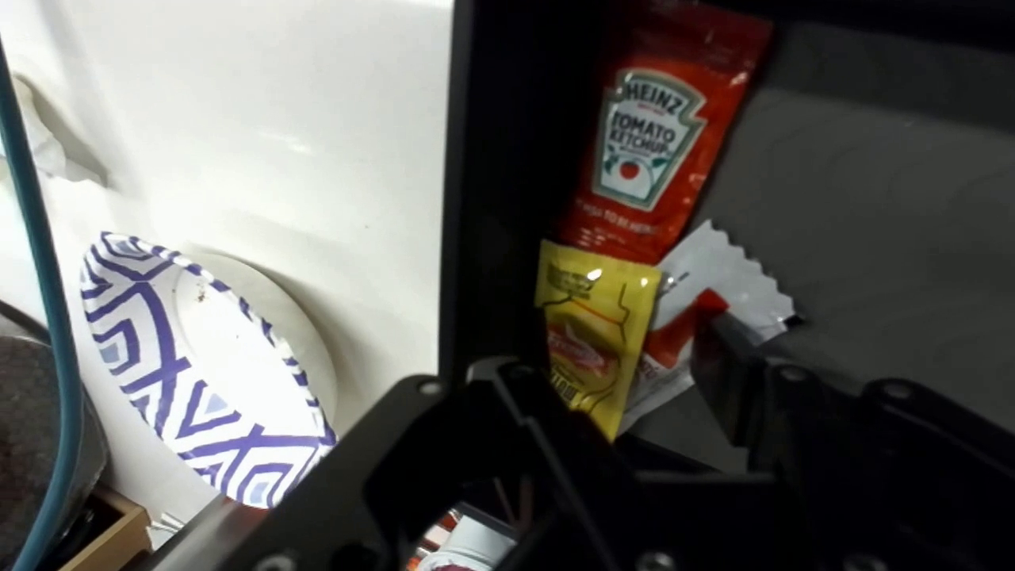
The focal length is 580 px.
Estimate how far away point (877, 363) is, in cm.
15.9
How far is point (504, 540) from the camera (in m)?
0.232
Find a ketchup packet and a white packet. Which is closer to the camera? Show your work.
Ketchup packet: pixel (682, 62), depth ≈ 13.8 cm
White packet: pixel (706, 264), depth ≈ 16.0 cm
Depths: 13.8 < 16.0
Closer to the camera: ketchup packet
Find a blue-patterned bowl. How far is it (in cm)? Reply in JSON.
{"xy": [202, 362], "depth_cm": 31.3}
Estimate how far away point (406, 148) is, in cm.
19.7
